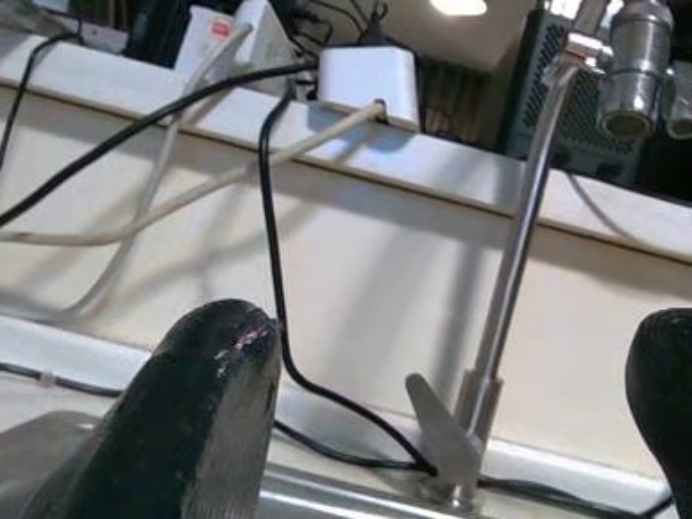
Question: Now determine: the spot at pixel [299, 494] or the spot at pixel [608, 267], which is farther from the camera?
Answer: the spot at pixel [608, 267]

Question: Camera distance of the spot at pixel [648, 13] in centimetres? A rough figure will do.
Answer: 29 cm

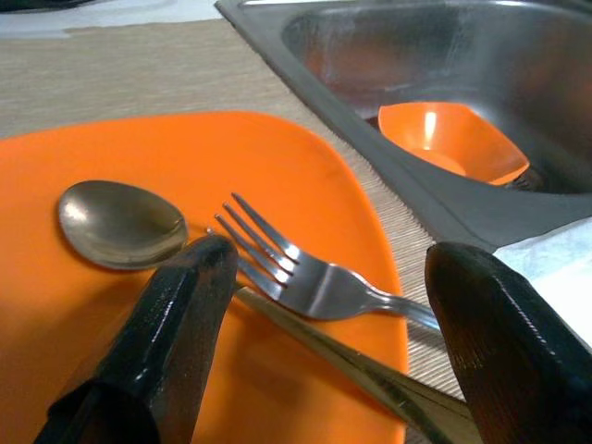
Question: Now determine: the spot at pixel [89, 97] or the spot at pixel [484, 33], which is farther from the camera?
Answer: the spot at pixel [484, 33]

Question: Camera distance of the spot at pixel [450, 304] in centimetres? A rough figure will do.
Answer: 9 cm

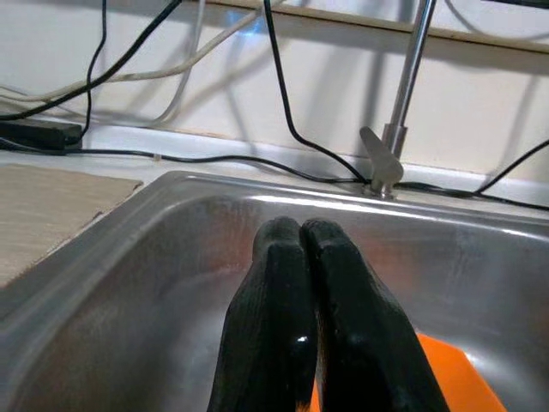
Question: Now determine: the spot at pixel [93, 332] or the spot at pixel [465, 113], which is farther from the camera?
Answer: the spot at pixel [465, 113]

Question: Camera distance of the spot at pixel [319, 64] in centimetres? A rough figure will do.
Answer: 45 cm

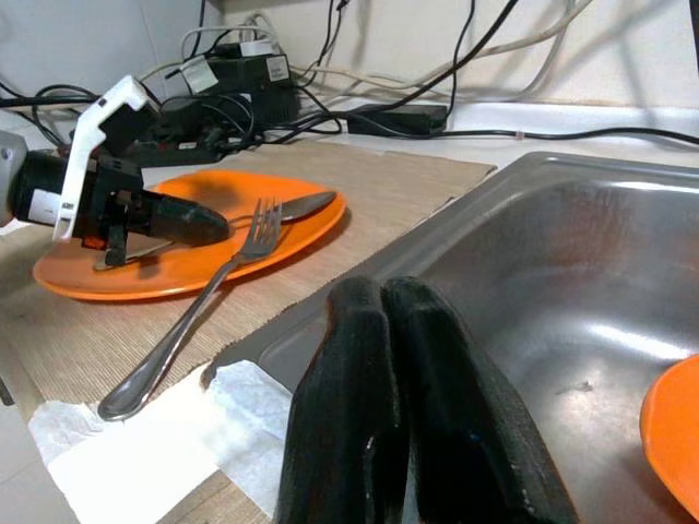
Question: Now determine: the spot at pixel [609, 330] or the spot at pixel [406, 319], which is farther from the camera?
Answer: the spot at pixel [609, 330]

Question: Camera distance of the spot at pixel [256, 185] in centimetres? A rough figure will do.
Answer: 44 cm

